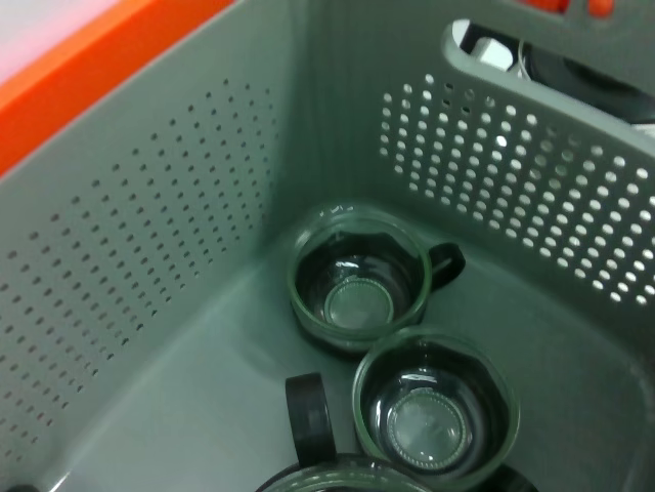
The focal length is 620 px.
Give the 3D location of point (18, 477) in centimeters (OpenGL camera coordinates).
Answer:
(-14.7, -11.0, -30.7)

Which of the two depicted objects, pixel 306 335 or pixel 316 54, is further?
pixel 306 335

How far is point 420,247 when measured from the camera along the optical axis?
0.34 meters

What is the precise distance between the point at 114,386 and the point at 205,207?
0.11 m

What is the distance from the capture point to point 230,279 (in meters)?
0.37

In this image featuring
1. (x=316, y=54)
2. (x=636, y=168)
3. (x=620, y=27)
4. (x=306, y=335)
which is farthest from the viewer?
(x=306, y=335)

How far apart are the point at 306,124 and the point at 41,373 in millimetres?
178

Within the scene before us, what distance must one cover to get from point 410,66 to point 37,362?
0.21 meters

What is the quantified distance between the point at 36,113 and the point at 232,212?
0.448ft

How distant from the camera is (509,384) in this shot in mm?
302

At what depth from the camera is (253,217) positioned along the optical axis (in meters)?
0.35

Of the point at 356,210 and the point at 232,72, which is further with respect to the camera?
the point at 356,210

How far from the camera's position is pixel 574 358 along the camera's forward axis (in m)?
0.34

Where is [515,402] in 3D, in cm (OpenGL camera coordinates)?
(9.2, -7.2, -29.8)

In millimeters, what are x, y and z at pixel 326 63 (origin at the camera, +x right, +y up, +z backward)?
(3, 91, -304)

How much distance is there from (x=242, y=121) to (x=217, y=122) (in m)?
0.02

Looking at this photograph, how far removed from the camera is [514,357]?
341 mm

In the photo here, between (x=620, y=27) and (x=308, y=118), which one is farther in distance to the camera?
(x=308, y=118)

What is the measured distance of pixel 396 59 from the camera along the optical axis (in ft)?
0.95

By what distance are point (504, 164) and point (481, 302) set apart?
3.62 inches

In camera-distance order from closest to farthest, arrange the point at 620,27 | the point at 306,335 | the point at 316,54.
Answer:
the point at 620,27
the point at 316,54
the point at 306,335

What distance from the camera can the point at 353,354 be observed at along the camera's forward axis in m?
0.34

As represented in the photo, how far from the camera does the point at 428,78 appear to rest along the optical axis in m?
0.29
